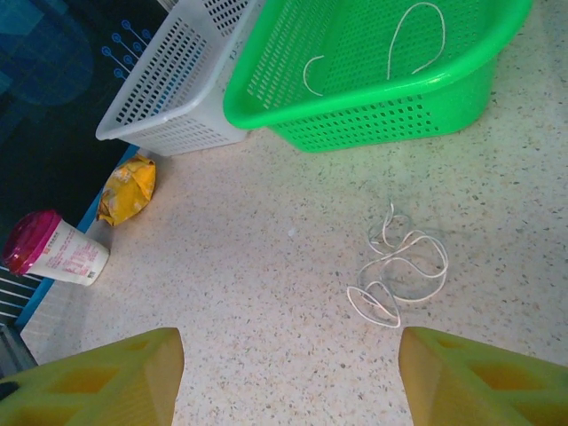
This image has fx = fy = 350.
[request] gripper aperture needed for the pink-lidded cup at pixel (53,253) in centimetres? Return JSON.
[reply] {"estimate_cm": 7.6}
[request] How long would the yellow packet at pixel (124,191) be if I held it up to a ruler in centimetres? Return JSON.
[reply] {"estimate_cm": 11.5}
